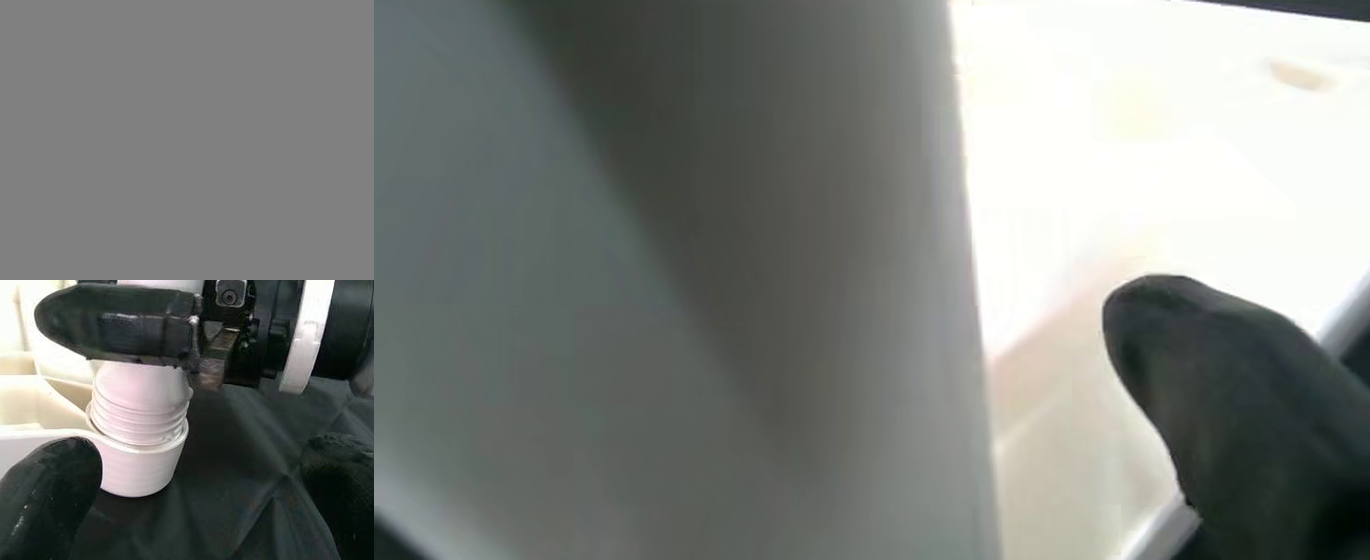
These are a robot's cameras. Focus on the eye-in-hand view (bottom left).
<question>What's the camera's distance to point (274, 502)?
[A] 206 millimetres
[B] 961 millimetres
[C] 2075 millimetres
[D] 445 millimetres</question>
<answer>A</answer>
<question>What's the camera's distance to point (150, 467)?
[A] 178 millimetres
[B] 49 millimetres
[C] 93 millimetres</question>
<answer>A</answer>
<question>What's the camera's distance to the ribbed collar at (139, 420)?
[A] 163 millimetres
[B] 427 millimetres
[C] 264 millimetres
[D] 101 millimetres</question>
<answer>A</answer>
<question>What's the camera's distance to point (205, 284)?
[A] 509 millimetres
[B] 993 millimetres
[C] 134 millimetres
[D] 261 millimetres</question>
<answer>C</answer>
